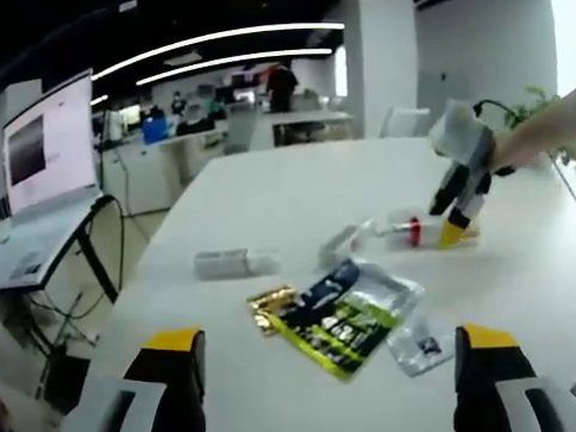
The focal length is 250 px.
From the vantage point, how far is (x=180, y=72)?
191.11 inches

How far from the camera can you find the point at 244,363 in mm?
229

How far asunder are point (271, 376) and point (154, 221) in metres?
2.63

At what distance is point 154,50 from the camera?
3742 millimetres

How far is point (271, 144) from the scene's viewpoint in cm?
243.3

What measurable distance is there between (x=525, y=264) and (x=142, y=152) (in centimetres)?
290.4

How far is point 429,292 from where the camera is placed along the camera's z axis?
0.891ft

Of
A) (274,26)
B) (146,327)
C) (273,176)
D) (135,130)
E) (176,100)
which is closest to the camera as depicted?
(146,327)

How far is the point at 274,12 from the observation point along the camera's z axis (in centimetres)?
346.9

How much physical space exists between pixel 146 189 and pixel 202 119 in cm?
96.7

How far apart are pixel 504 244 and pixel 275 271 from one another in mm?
387

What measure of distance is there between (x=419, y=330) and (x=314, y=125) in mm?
3583

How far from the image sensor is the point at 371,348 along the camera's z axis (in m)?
0.22

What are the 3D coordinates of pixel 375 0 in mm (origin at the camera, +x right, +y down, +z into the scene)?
(872, -2513, 1999)

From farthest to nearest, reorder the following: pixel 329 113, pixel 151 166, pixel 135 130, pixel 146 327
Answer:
pixel 135 130
pixel 329 113
pixel 151 166
pixel 146 327

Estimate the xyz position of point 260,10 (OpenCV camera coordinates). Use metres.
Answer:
(-0.666, -3.518, 3.286)

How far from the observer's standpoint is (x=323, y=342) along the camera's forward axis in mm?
239

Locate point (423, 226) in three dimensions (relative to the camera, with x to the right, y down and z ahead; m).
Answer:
(0.204, 0.017, 0.346)

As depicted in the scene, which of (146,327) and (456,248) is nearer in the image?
(146,327)

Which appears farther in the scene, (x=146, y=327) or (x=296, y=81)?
(x=296, y=81)

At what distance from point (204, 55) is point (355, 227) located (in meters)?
6.05

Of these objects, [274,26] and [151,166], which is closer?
[151,166]

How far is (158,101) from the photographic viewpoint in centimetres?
507.3
